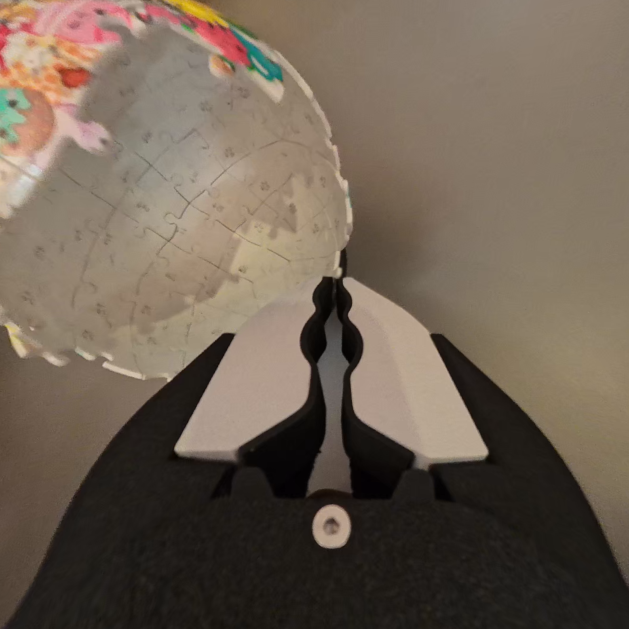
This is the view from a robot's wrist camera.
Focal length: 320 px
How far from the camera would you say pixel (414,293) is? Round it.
Somewhere near 16 cm.

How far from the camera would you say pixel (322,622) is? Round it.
Somewhere near 4 cm.

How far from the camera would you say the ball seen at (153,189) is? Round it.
Somewhere near 8 cm.

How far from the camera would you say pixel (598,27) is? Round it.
Somewhere near 15 cm.

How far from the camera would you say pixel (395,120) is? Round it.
Somewhere near 18 cm.

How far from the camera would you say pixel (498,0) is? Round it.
Somewhere near 17 cm.

